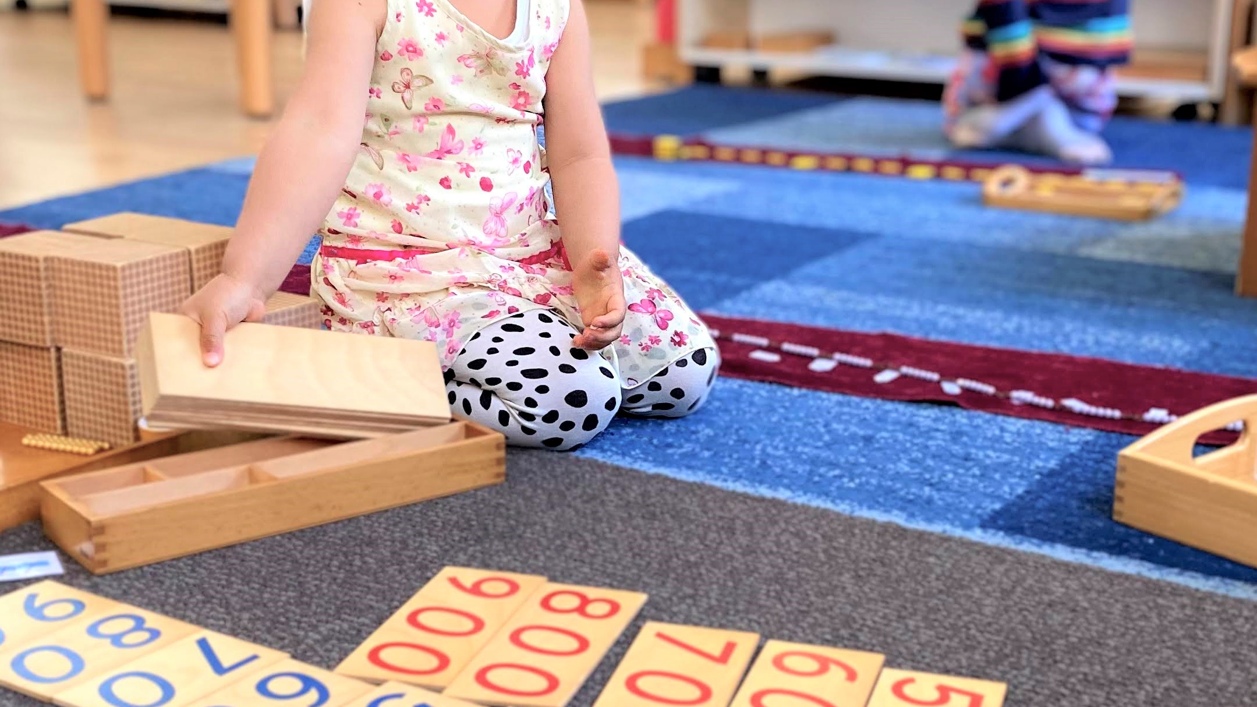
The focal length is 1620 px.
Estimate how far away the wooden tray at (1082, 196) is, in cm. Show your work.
Edge pixels: (982, 189), (1181, 197)
True size: about 32.8 cm
Apparent size = sqrt((1181 - 982)^2 + (197 - 189)^2) = 199 px
Depth = focal length * true size / apparent size = 1620 * 32.8 / 199 = 267.0 cm
